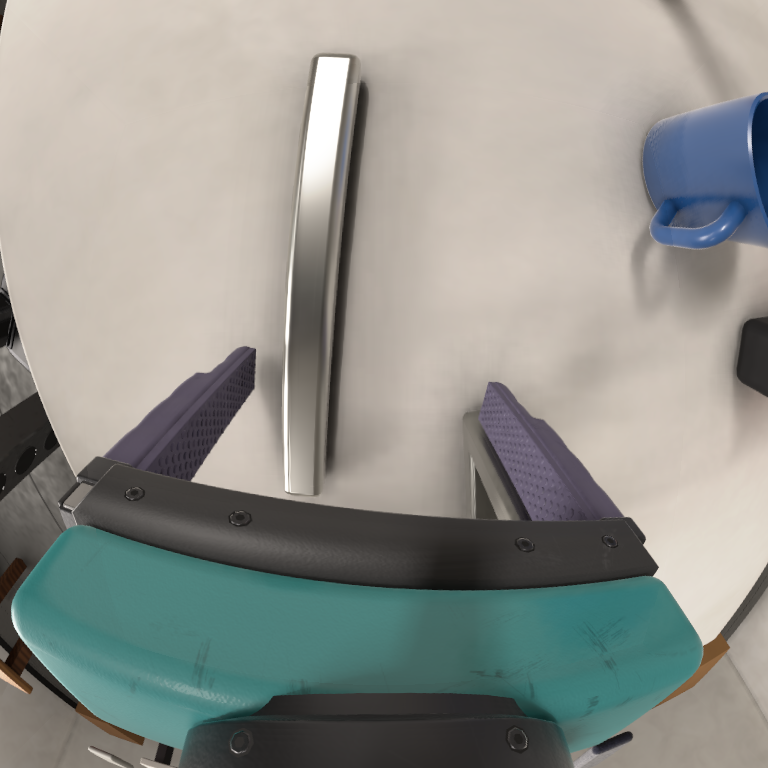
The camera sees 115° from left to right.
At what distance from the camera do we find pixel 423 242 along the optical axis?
0.203 m

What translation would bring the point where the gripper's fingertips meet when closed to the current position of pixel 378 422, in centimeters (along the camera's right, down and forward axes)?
(0.4, 2.4, 3.5)

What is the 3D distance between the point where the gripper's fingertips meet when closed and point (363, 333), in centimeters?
3.3

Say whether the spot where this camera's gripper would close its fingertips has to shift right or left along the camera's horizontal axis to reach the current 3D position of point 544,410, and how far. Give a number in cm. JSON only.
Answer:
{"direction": "right", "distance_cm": 11.6}

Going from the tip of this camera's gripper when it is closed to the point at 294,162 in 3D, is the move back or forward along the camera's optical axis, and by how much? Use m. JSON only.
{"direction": "back", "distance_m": 0.025}

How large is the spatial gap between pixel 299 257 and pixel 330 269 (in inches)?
0.66

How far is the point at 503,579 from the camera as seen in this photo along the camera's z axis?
63mm

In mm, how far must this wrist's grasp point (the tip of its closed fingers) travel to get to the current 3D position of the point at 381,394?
29

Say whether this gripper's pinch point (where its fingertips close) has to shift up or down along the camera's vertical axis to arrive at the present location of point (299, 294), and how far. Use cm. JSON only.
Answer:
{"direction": "up", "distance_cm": 4.5}

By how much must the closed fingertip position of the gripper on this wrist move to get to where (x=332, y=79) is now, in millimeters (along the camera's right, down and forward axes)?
(-18, -149, -63)

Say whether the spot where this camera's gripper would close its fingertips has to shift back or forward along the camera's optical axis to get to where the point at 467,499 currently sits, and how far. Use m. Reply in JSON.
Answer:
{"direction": "forward", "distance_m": 0.050}

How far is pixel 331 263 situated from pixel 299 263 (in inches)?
0.63

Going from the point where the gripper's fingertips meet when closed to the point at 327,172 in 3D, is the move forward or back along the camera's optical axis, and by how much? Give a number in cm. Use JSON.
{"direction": "back", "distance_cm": 4.4}

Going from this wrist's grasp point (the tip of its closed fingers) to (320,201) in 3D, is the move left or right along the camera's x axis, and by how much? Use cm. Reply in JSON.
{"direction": "left", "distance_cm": 2.4}

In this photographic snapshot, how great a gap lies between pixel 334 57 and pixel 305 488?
24.5cm

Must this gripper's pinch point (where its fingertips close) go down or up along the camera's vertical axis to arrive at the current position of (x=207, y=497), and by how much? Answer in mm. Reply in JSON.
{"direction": "down", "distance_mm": 23}

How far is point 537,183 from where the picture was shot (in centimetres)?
19.1

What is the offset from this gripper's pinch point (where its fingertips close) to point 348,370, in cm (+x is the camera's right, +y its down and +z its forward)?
(-1.4, -0.8, 2.1)

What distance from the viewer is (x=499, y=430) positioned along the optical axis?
0.182 m

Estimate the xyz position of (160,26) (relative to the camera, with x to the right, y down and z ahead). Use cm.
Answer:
(-14.2, -22.8, 13.7)
